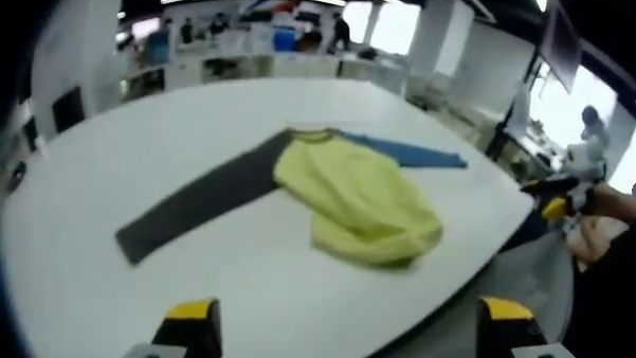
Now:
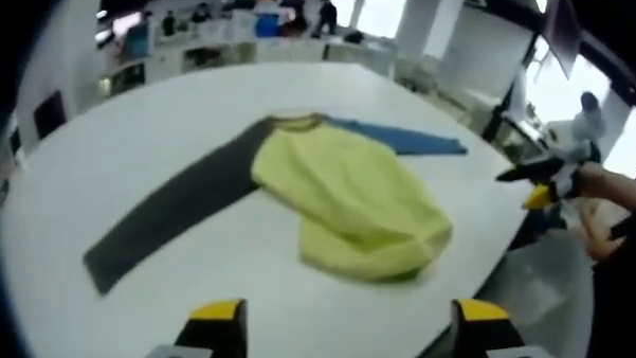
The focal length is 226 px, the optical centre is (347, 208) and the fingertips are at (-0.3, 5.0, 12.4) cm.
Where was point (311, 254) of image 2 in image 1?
[322, 242]
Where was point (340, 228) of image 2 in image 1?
[347, 222]
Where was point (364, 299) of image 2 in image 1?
[363, 280]
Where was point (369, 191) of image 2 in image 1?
[373, 195]
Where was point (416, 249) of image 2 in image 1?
[410, 242]
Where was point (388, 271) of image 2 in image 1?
[386, 257]
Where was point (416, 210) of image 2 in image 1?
[412, 212]
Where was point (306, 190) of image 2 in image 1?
[319, 191]
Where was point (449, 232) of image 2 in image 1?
[440, 231]
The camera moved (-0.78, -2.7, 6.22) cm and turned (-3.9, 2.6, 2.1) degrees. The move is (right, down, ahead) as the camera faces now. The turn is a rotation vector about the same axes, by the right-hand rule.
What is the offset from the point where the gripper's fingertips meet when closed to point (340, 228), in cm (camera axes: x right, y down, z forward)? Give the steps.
Match in image 1: (347, 222)
Lens distortion: small
With the camera's turn undone = (347, 222) rotated by (3.9, -2.6, -2.1) degrees = (337, 207)
Shift in y = 207 - 228 = -21 px
Pixels from centre = 207 - 208 = -1 px
Depth = (focal length · move down - pixels from centre · move ahead) / shift = (226 · (-2.7) - (-1) · 6.22) / (-21) = (-610.2 - (-6.22)) / (-21) = -603.98 / (-21) = 28.8 cm
Right of the camera = (x - centre x) · depth / focal length = (340 - 347) · 28.8 / 226 = -0.9 cm
Down from the camera = (y - centre y) · depth / focal length = (228 - 208) · 28.8 / 226 = 2.5 cm
Offset = (right, down, depth) - fingertips = (-0.9, 2.5, 28.8) - (-0.3, 5.0, 12.4) = (-0.6, -2.5, 16.4) cm
Between the fingers? no
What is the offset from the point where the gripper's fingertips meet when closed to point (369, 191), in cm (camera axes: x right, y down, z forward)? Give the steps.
Match in image 1: (373, 195)
Lens distortion: small
With the camera's turn undone = (373, 195) rotated by (3.9, -2.6, -2.1) degrees = (362, 179)
Shift in y = 179 - 191 = -12 px
Pixels from centre = 179 - 208 = -29 px
Depth = (focal length · move down - pixels from centre · move ahead) / shift = (226 · (-2.7) - (-29) · 6.22) / (-12) = (-610.2 - (-180.38)) / (-12) = -429.82 / (-12) = 35.8 cm
Right of the camera = (x - centre x) · depth / focal length = (369 - 347) · 35.8 / 226 = 3.5 cm
Down from the camera = (y - centre y) · depth / focal length = (191 - 208) · 35.8 / 226 = -2.7 cm
Offset = (right, down, depth) - fingertips = (3.5, -2.7, 35.8) - (-0.3, 5.0, 12.4) = (3.8, -7.7, 23.4) cm
Between the fingers? no
